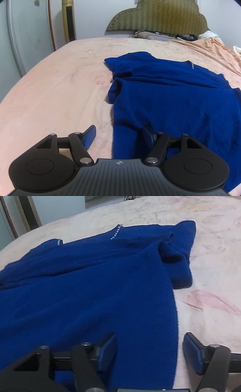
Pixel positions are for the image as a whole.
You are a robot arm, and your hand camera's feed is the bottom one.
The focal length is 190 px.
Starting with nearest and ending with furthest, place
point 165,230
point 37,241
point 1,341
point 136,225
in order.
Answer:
point 1,341, point 165,230, point 136,225, point 37,241

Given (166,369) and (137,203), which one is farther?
(137,203)

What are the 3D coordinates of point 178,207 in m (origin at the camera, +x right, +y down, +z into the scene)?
(0.149, -0.234, 0.467)

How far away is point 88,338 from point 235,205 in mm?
455

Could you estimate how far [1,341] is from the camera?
210mm

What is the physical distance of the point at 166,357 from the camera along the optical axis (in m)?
0.127

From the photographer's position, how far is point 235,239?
25.5cm

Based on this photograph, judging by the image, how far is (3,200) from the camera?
4.502 feet

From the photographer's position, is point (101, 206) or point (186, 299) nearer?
point (186, 299)

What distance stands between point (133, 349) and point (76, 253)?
25.2cm

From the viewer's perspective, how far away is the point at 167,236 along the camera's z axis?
287mm

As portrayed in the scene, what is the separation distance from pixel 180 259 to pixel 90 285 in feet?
0.377

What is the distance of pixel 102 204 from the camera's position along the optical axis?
149.6cm

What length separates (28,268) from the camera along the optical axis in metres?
0.379

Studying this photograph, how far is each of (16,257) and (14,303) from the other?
33.2 cm

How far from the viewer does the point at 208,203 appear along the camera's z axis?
43.2cm

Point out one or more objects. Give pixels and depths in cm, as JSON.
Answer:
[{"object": "sweater", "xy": [76, 304], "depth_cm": 22.7}]

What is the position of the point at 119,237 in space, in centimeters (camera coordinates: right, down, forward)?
(-0.5, -11.4, 38.0)
